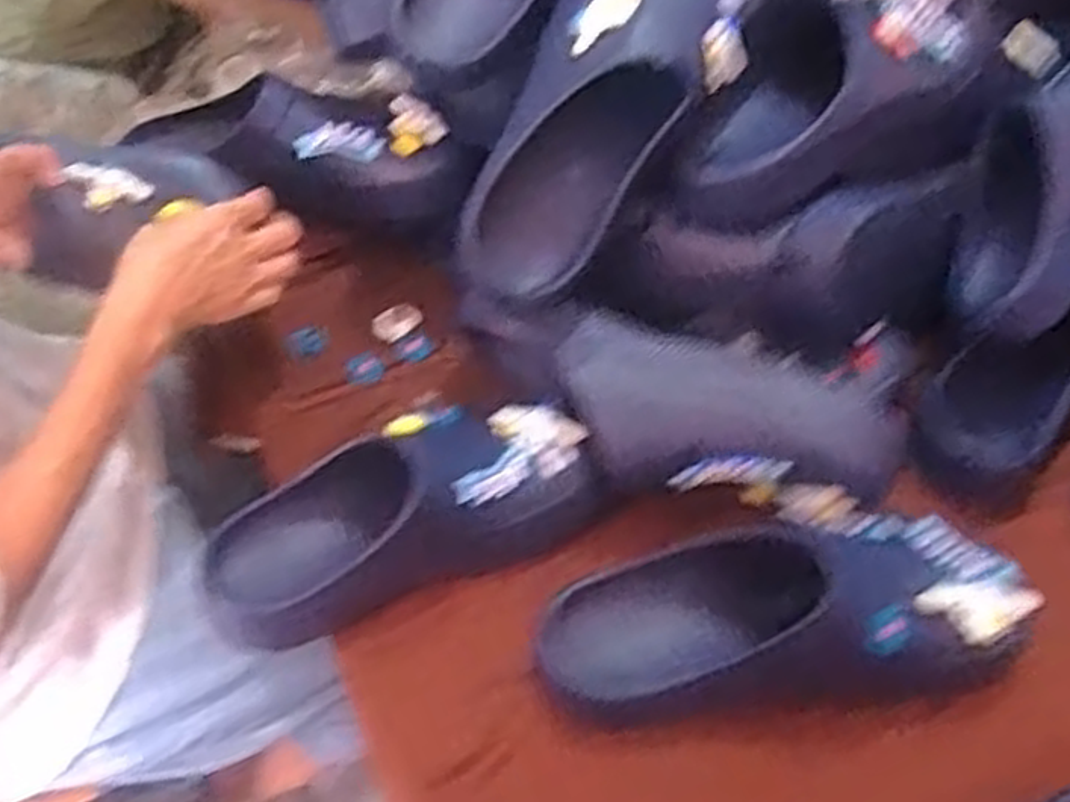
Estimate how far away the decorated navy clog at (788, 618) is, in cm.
64.7
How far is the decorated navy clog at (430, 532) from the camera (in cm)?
68.7
